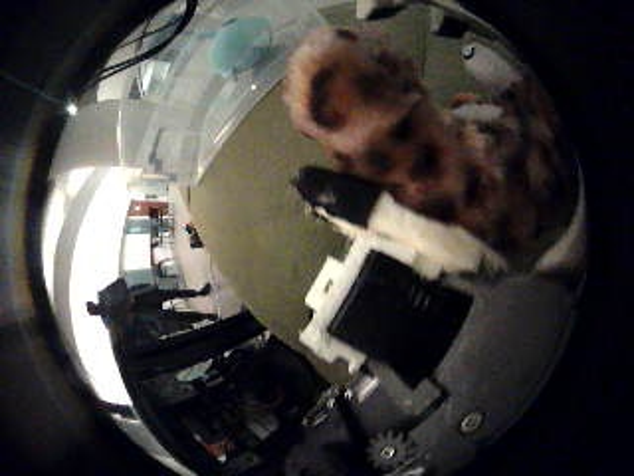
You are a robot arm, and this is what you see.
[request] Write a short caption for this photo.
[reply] A spotted, furry plush-like object beside a robot gripper, seen through a fisheye lens.
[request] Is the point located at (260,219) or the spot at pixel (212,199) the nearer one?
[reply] The point located at (260,219)
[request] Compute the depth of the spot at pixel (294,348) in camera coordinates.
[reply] 161 millimetres
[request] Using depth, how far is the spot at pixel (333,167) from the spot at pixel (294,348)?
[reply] 209 millimetres
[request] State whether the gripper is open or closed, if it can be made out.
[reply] Can't tell clearly from this view
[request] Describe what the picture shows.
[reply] A dark-edged fisheye view shows a brown furry object with dark spots next to black and white gripper parts, above an olive-green surface, with a bright room and a person in dark clothing off to the left.
